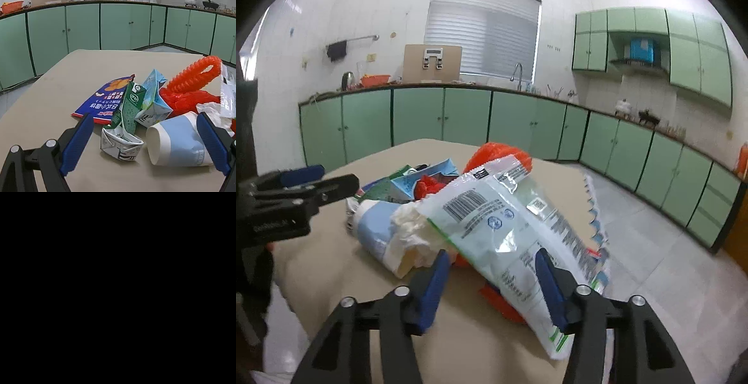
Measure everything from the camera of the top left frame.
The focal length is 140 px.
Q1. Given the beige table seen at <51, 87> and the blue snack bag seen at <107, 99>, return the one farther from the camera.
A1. beige table

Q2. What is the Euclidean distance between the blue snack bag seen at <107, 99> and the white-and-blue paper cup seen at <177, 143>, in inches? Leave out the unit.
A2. 5.8

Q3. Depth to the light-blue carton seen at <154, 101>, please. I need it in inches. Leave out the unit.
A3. 7.5

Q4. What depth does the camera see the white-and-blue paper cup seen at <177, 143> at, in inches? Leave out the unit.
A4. 5.6

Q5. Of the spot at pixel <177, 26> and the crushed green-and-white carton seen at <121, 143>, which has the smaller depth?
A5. crushed green-and-white carton seen at <121, 143>

